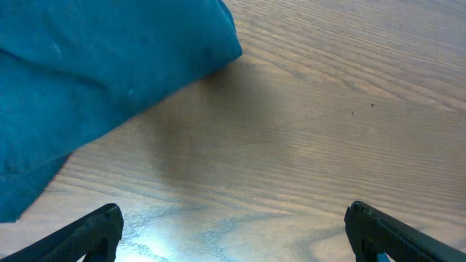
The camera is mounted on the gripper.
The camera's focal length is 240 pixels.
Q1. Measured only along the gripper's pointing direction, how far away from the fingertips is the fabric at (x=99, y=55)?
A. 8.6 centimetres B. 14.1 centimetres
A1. B

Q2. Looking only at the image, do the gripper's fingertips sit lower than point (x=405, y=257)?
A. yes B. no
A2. B

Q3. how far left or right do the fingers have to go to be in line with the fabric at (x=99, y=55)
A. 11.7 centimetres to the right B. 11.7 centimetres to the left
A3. B

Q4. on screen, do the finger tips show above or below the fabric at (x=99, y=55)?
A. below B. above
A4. A

